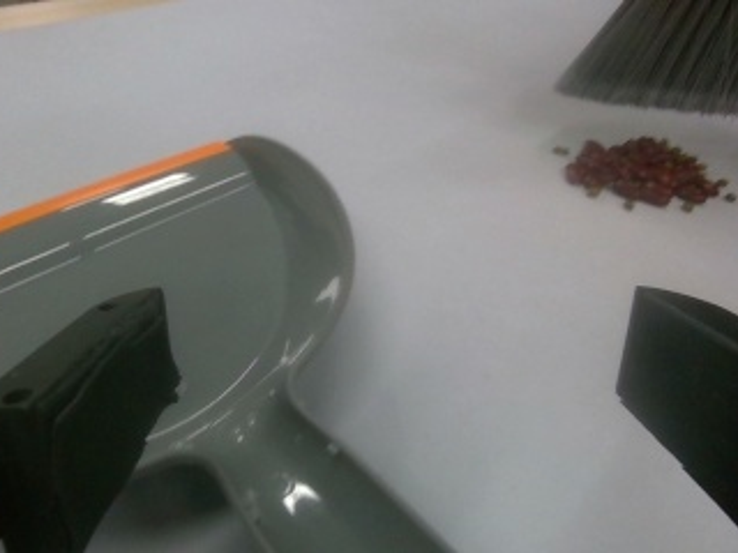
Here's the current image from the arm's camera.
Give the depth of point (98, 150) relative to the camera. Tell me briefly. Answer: Looks like 9 in.
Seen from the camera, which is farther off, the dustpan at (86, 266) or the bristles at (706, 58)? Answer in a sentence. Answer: The more distant is the bristles.
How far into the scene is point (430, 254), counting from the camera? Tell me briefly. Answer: 9 in.
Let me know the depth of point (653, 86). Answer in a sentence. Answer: It's about 10 in away.
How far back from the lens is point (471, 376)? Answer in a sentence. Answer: It's roughly 7 in from the lens.
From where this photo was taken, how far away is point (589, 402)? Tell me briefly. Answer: 7 in.
